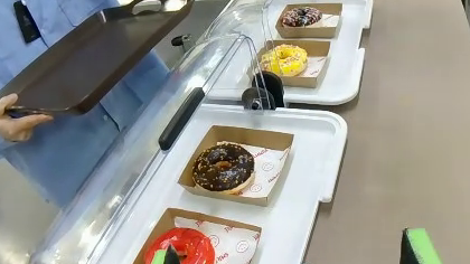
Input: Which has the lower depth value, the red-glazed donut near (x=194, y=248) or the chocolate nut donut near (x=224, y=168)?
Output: The red-glazed donut.
